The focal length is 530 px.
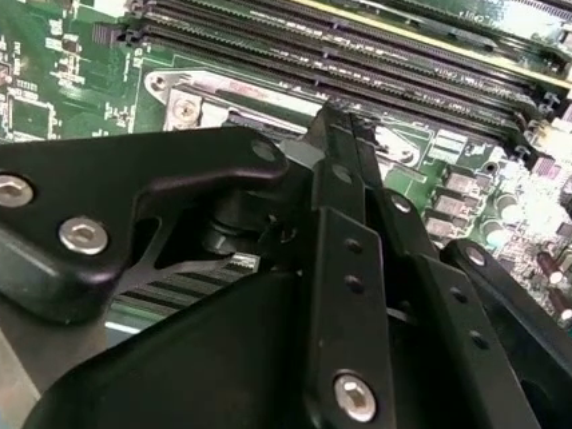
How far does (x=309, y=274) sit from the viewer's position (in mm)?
83

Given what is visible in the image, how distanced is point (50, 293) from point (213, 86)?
0.129 meters

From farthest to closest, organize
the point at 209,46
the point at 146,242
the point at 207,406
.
1. the point at 209,46
2. the point at 146,242
3. the point at 207,406

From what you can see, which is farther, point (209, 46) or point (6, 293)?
point (209, 46)

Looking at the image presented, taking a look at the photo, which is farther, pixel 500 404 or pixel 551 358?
pixel 551 358

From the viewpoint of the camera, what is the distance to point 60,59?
0.186m

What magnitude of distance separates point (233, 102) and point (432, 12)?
74 millimetres

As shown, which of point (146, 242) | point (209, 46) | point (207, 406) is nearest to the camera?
point (207, 406)

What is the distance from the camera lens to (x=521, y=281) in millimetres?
226

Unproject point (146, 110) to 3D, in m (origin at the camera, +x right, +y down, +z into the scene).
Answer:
(-0.051, -0.038, 0.194)

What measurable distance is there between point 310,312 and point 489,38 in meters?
0.133

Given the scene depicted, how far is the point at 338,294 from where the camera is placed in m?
0.078

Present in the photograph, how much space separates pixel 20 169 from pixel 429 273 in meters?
0.068

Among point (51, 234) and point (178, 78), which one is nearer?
point (51, 234)

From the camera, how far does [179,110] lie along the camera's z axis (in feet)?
0.610

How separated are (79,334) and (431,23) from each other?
0.144m

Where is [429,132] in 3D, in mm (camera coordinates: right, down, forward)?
(52, -30, 190)

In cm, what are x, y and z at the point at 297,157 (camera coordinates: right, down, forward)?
(0.3, -1.4, 12.5)

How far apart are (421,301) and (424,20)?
0.363 ft

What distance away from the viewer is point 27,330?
70 millimetres

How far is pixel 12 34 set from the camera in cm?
18.2

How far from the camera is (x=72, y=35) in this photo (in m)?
0.180

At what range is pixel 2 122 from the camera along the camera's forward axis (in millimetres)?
203
